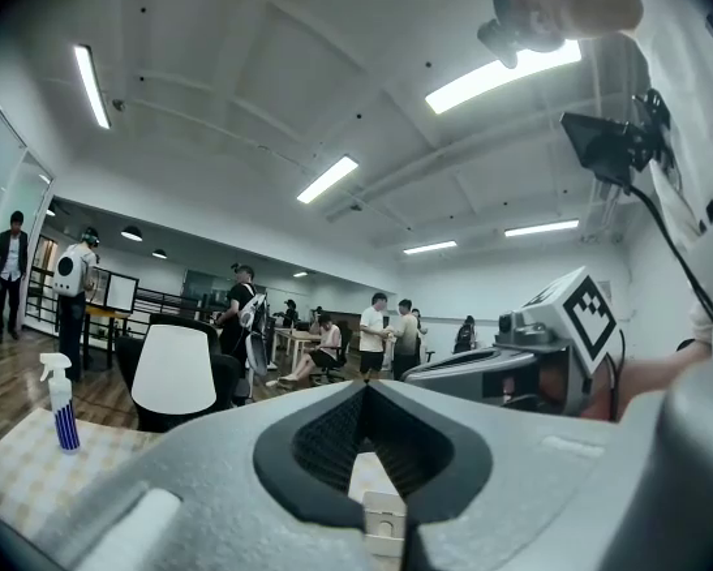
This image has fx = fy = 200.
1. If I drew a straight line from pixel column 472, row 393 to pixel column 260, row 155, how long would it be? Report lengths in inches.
153.0 in
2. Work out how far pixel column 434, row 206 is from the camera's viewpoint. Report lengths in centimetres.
348.9 cm
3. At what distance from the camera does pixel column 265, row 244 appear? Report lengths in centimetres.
336.7 cm
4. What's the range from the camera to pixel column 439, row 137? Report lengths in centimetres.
206.1 cm
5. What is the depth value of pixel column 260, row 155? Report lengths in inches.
109.7 in
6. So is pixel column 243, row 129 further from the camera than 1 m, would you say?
yes
